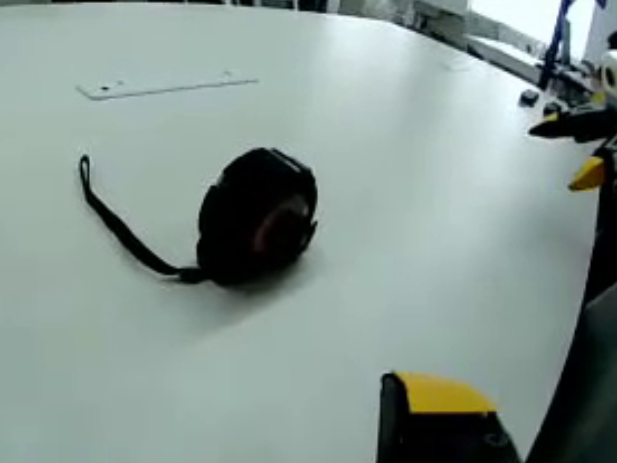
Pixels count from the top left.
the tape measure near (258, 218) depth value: 29.8 cm
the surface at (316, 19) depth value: 161.8 cm
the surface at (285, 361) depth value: 28.9 cm
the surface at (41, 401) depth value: 20.4 cm
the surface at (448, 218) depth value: 53.0 cm
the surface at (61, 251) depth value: 29.5 cm
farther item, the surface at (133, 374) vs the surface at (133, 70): the surface at (133, 70)
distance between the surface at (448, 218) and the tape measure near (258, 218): 30.4 cm
